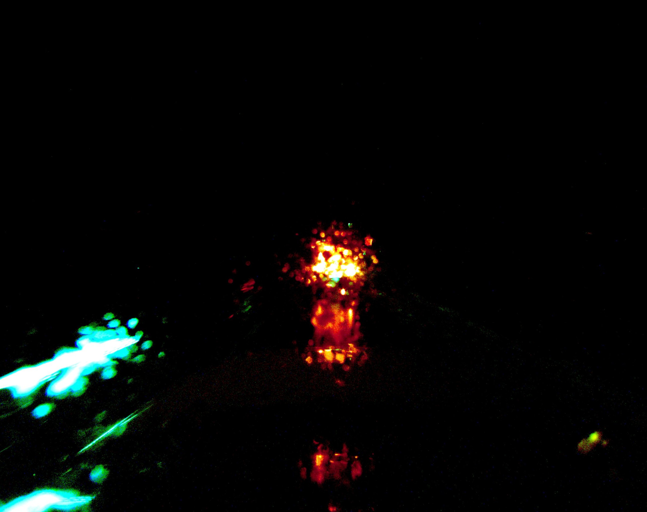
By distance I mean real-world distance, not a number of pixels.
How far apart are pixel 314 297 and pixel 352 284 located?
2.49m

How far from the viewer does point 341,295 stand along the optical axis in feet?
34.7

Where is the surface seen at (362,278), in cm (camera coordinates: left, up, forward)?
(-213, -145, 1518)

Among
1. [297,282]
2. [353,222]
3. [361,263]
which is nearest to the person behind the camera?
[297,282]

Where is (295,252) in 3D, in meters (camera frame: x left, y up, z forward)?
(8.27, 0.61, 62.51)

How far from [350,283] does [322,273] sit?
4.33 ft

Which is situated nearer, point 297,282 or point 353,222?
point 297,282

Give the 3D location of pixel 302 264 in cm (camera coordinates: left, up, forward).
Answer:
(499, -185, 4751)

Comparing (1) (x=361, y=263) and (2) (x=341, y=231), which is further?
(2) (x=341, y=231)

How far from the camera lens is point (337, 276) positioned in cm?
1066

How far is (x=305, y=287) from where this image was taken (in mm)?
11944

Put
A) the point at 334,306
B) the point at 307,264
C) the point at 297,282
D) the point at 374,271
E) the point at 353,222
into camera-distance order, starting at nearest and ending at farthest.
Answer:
the point at 334,306 → the point at 297,282 → the point at 374,271 → the point at 307,264 → the point at 353,222

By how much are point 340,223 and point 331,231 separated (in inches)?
119

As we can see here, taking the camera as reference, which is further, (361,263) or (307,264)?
(307,264)

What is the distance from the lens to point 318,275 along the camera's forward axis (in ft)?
35.3

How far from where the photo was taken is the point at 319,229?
205 feet

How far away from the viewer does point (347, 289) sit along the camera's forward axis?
1079cm

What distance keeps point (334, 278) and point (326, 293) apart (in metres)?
0.77

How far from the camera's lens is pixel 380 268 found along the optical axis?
692 inches

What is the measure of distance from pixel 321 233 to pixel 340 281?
52294mm

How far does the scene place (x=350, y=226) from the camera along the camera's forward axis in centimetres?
6104

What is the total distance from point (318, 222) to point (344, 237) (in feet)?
25.3

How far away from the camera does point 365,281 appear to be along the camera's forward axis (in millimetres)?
13357
